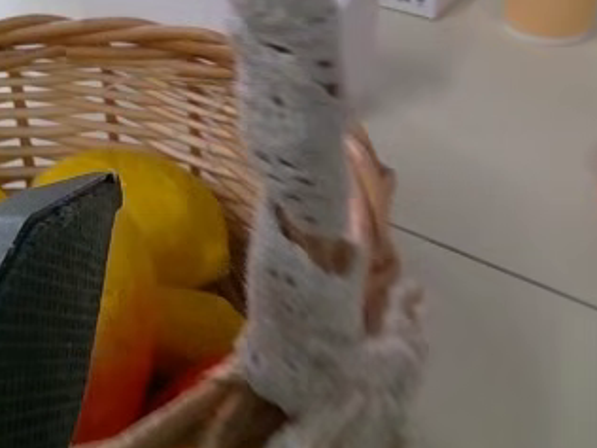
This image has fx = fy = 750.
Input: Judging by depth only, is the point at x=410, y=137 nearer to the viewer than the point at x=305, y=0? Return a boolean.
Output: false
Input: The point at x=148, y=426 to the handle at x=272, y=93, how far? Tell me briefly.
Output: Estimated: 0.051 m.
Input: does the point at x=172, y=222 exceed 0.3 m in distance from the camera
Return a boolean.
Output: false
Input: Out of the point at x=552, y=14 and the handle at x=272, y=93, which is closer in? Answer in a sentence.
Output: That's the handle at x=272, y=93.
